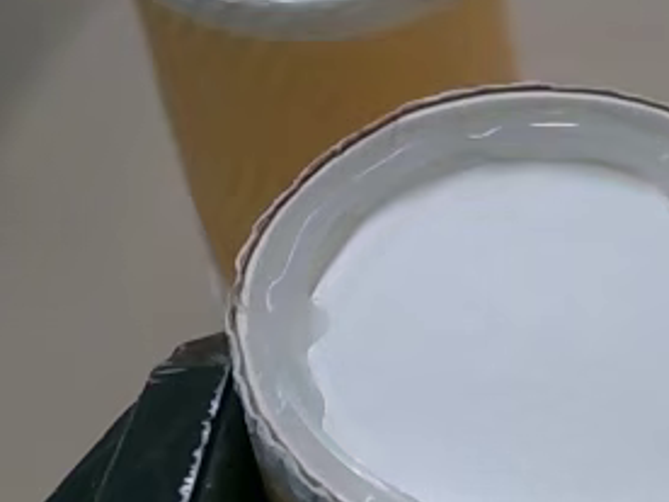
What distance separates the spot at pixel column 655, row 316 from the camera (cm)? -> 7.6 centimetres
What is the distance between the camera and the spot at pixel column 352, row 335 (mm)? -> 78 millimetres
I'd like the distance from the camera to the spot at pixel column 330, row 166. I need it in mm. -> 89 millimetres
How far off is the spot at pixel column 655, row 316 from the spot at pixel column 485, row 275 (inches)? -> 0.6 inches
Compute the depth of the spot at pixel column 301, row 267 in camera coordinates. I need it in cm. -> 8.3 centimetres
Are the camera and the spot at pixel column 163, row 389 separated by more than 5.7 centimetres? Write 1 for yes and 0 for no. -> 1
